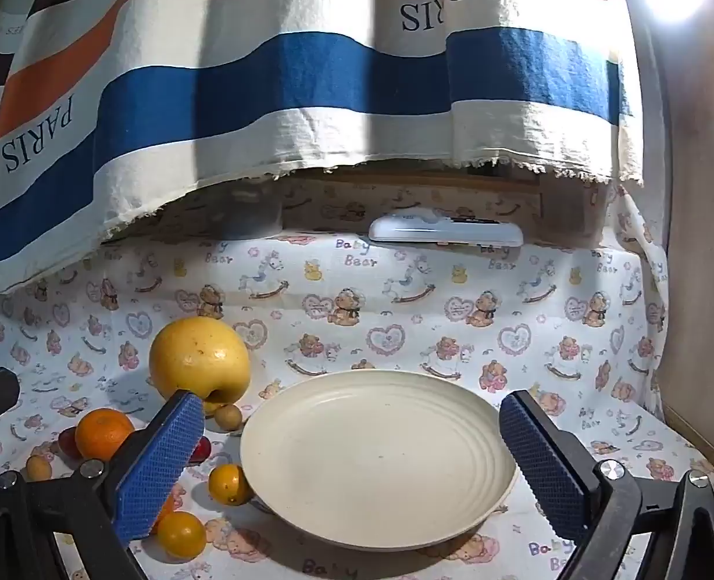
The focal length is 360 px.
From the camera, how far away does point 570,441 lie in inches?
2.78

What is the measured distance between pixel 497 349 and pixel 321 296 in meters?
0.183

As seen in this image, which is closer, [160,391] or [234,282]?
[160,391]

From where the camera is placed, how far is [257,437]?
23.6cm

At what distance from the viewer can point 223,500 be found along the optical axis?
0.184 metres

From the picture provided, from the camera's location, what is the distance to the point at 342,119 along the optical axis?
0.253 metres

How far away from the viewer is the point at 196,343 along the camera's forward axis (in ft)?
0.846

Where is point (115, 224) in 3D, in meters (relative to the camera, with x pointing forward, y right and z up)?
(0.206, -0.169, 0.046)

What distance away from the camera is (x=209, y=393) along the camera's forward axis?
0.263 meters

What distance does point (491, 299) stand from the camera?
0.326m

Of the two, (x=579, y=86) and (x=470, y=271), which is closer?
(x=579, y=86)

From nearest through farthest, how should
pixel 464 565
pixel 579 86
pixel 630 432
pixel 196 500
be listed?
pixel 464 565 < pixel 196 500 < pixel 579 86 < pixel 630 432

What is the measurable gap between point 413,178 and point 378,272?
18.1cm

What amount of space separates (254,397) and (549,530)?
10.84 inches

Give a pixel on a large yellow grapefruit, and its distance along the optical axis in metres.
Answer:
(199, 357), 0.253 metres

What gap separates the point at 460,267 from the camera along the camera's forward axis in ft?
1.035

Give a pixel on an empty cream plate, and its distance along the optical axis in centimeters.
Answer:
[379,458], 23.9 centimeters

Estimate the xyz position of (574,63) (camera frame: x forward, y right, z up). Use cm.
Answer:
(20.5, 17.6, 18.3)

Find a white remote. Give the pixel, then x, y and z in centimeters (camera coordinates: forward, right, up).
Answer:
(446, 233), at (30.2, 7.8, 4.9)

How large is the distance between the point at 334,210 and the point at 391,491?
1.010ft
